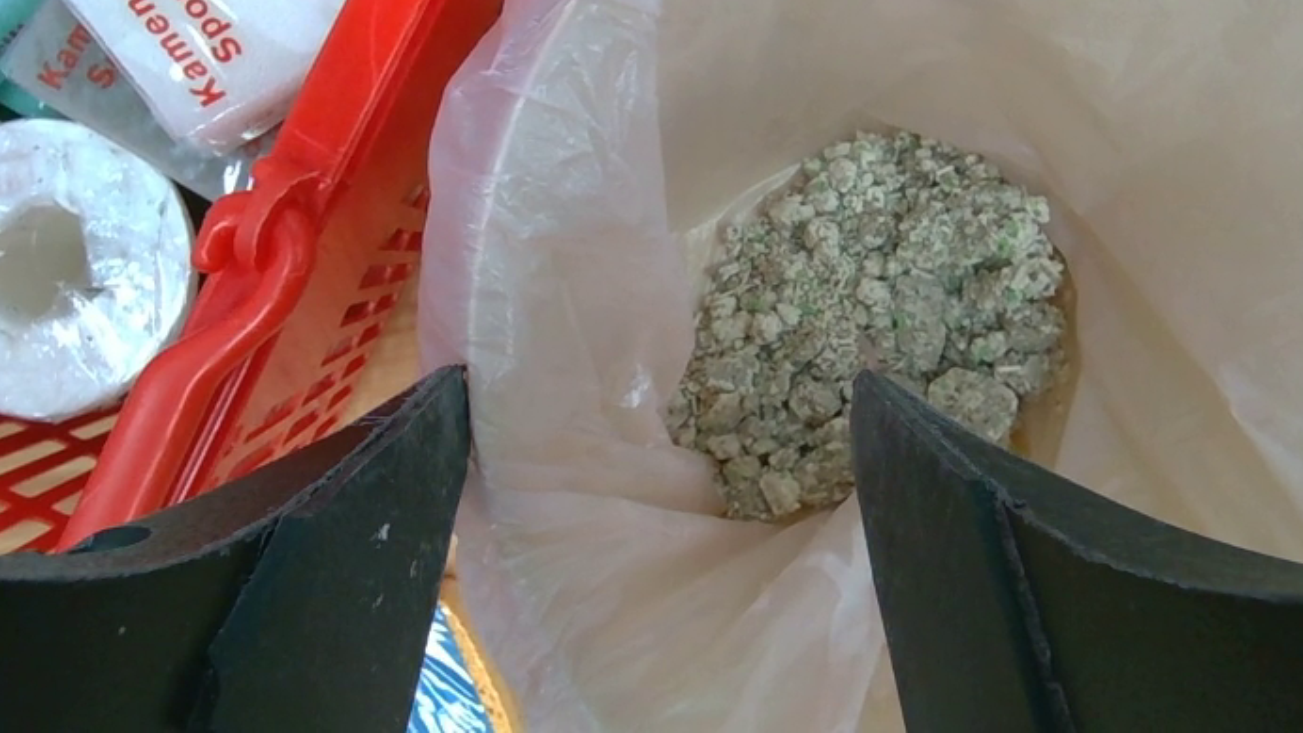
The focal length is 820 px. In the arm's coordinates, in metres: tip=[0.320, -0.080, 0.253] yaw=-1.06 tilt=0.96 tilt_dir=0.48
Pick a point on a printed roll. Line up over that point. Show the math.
Printed roll: pixel (38, 279)
Where the gripper would land: (646, 372)
Error right in the picture ≈ -0.202 m
Error up in the picture ≈ 0.027 m
Picture right, in the arm's axes = (cos(yaw), sin(yaw)) = (cos(-1.06), sin(-1.06)) = (0.489, -0.872)
Picture up, in the arm's axes = (-sin(yaw), cos(yaw)) = (0.872, 0.489)
Move = error right × picture right + error up × picture up = -0.202 × (0.489, -0.872) + 0.027 × (0.872, 0.489) = (-0.075, 0.189) m
New position = tip + move = (0.320, -0.080) + (-0.075, 0.189) = (0.245, 0.109) m
Length of the move = √((-0.075)² + 0.189²) = 0.203 m
Lined up already (within 0.02 m)? 0.203 ≥ 0.02, so no
